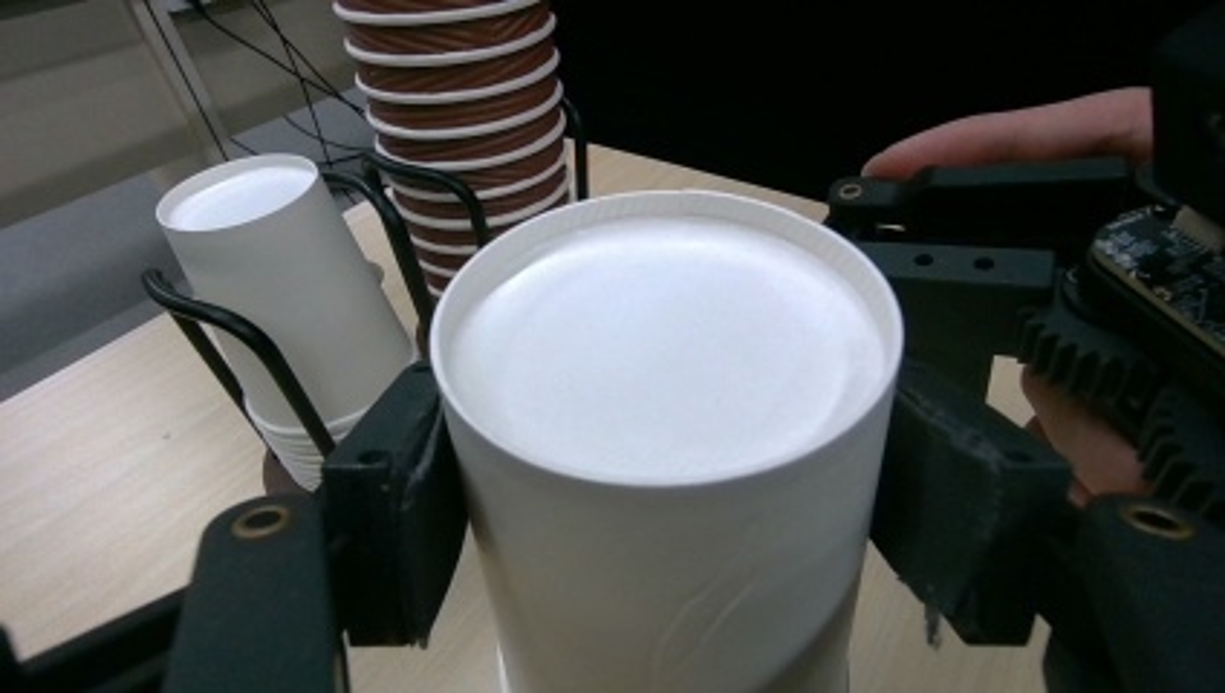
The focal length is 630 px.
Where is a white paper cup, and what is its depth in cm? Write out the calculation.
Location: (665, 336)
Opposite edges: (455, 441), (882, 441)
Span in pixels = 882 − 455 = 427 px
Physical span ≈ 4.9 cm
Distance from the camera = focal length × physical span / span in pixels = 630 × 4.9 / 427 = 7.2 cm
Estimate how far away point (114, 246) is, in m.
1.705
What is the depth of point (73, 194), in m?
1.228
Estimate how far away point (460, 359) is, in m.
0.079
